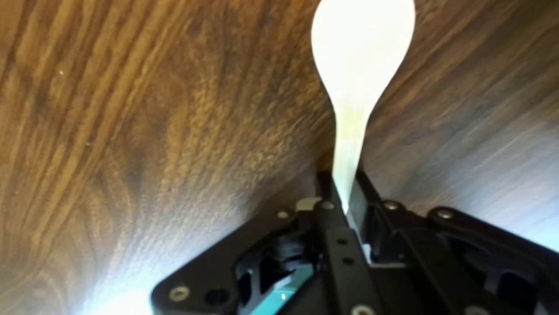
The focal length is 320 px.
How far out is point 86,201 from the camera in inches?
7.57

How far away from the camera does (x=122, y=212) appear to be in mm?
196

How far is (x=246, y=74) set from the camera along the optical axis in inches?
5.62

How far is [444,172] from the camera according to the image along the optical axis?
0.555 ft

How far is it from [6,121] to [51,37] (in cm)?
5.8

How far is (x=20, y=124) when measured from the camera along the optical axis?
6.43 inches

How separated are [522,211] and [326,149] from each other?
0.121 metres

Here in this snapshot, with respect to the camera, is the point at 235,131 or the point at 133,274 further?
the point at 133,274

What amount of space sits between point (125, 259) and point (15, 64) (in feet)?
0.450

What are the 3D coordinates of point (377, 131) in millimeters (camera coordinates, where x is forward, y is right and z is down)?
(157, 47, -13)

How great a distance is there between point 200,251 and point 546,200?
0.208 metres

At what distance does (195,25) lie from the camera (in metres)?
0.132

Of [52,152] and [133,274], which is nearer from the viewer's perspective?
[52,152]

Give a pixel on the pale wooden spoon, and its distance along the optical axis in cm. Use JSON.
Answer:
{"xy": [362, 48], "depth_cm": 13.1}

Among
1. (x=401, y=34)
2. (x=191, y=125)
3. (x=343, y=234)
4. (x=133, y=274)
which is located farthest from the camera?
(x=133, y=274)

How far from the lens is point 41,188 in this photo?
188 mm

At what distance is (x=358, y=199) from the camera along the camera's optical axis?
0.150 meters

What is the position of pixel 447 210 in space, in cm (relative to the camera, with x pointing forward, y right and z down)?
(12.1, 6.3, 2.0)
